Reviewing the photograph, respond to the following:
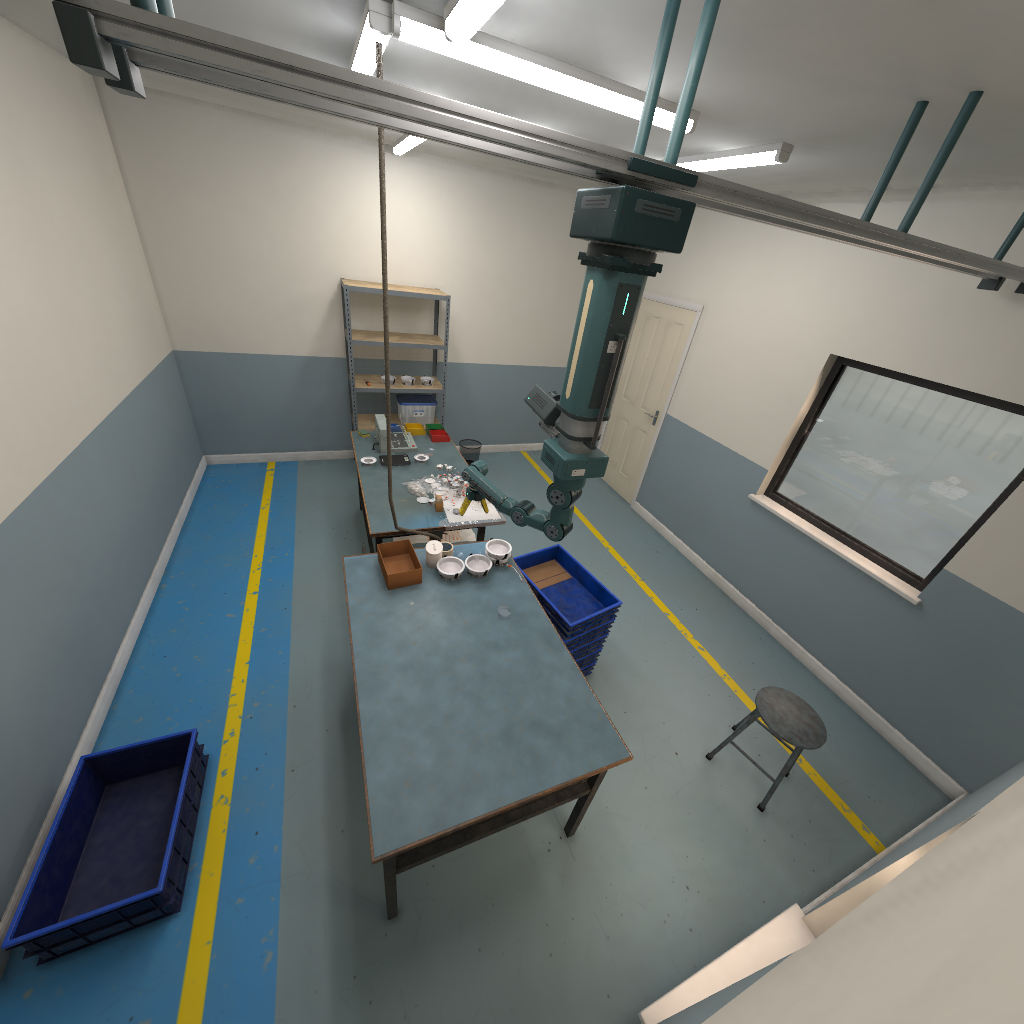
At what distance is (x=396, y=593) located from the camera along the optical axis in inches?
79.29

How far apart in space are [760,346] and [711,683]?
2.460 metres

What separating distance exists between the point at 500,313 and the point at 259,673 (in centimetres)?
390.9

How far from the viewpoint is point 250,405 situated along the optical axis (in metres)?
4.018

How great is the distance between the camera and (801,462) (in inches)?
180.77

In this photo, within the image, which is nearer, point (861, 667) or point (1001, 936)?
point (1001, 936)

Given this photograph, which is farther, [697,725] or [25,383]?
[697,725]

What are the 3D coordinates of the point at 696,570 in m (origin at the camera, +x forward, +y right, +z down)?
(3.787, 1.691, 0.536)

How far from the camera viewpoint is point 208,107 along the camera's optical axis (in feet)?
9.539

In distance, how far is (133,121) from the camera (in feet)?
9.249

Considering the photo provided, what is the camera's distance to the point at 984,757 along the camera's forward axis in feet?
7.169

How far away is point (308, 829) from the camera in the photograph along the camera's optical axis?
180.7 centimetres

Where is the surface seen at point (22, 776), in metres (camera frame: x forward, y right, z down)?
(1.554, -1.842, 0.995)

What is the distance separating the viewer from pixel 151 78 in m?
2.522

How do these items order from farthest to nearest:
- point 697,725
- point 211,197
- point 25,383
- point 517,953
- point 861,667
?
point 211,197 → point 861,667 → point 697,725 → point 25,383 → point 517,953

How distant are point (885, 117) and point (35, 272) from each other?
11.691 feet

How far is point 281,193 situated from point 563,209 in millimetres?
2525

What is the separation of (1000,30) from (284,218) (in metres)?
4.053

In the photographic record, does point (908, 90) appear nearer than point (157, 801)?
Yes

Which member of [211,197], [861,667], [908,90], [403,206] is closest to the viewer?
[908,90]

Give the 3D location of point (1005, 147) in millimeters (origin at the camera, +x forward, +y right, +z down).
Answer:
(1528, 1825, -1348)

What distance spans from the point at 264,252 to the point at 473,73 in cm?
265.1

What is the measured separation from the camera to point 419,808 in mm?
1277
